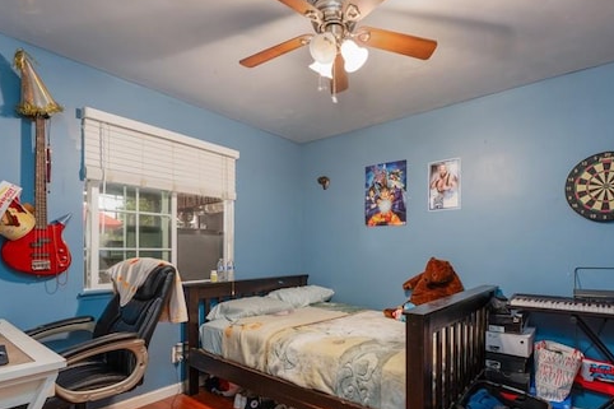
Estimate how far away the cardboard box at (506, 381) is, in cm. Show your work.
Edges: (483, 377), (530, 383)
Physical size ≈ 29.5 cm
Size in pixels = √((530 − 483)² + (383 − 377)²) = 47 px
Focal length ≈ 340 px
Distance from the camera = focal length × physical size ÷ size in pixels = 340 × 29.5 ÷ 47 = 213.4 cm
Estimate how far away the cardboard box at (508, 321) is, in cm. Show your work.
Edges: (489, 319), (527, 322)
Physical size ≈ 25.1 cm
Size in pixels = √((527 − 489)² + (322 − 319)²) = 38 px
Distance from the camera = focal length × physical size ÷ size in pixels = 340 × 25.1 ÷ 38 = 224.6 cm
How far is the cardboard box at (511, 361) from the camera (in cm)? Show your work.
Edges: (485, 359), (532, 364)
Physical size ≈ 30.9 cm
Size in pixels = √((532 − 485)² + (364 − 359)²) = 47 px
Distance from the camera = focal length × physical size ÷ size in pixels = 340 × 30.9 ÷ 47 = 223.5 cm
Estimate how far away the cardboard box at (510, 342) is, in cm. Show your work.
Edges: (485, 342), (533, 342)
Physical size ≈ 31.2 cm
Size in pixels = 533 − 485 = 48 px
Distance from the camera = focal length × physical size ÷ size in pixels = 340 × 31.2 ÷ 48 = 221.0 cm
